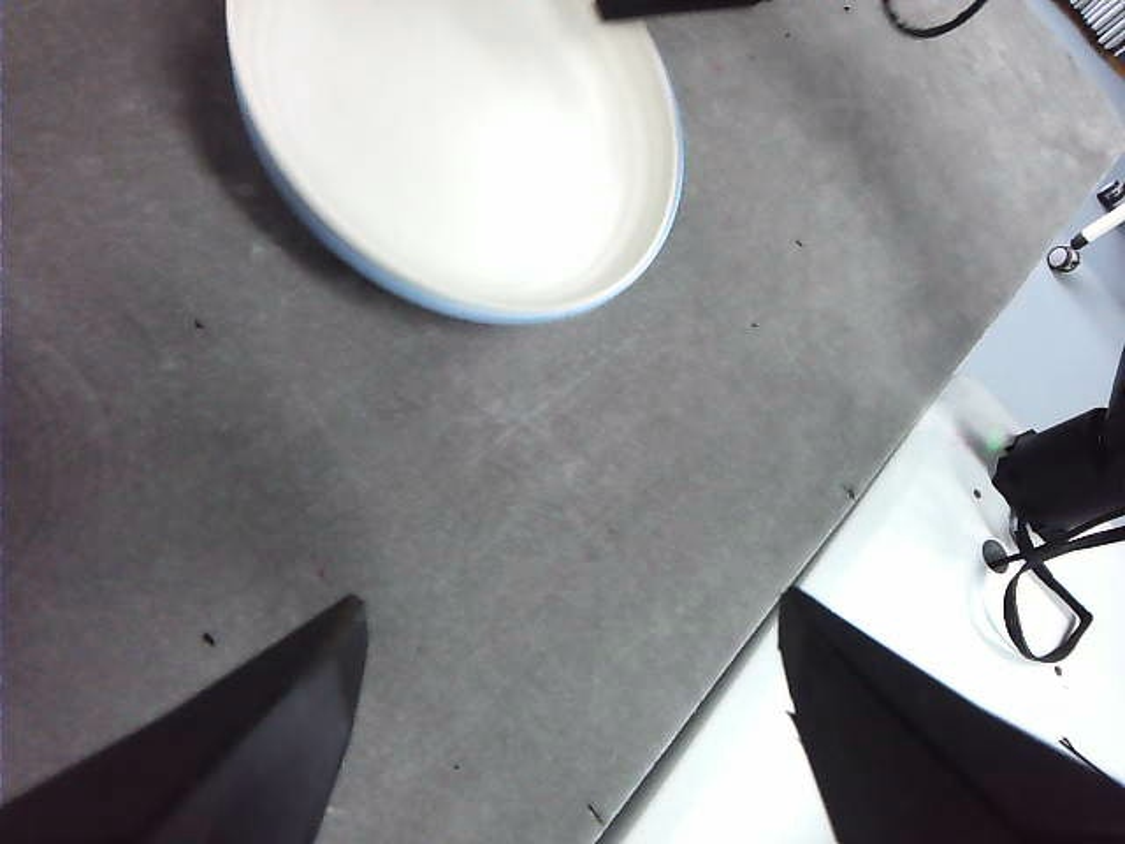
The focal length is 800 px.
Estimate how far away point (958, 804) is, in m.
0.07
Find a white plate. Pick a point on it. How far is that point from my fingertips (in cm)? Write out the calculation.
Where the fingertips would meet: at (582, 614), depth ≈ 12.3 cm
White plate: at (482, 150), depth ≈ 40.2 cm
Ahead = object depth - fingertip depth = 40.2 - 12.3 = 27.9 cm
Right of the fingertips ≈ -4.8 cm
Down from the fingertips ≈ -16.7 cm
Straight-line distance = √(ahead² + right² + down²) = √(27.9² + (-4.8)² + (-16.7)²) = 32.9 cm
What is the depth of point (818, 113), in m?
0.55
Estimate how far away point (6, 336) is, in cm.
28.3
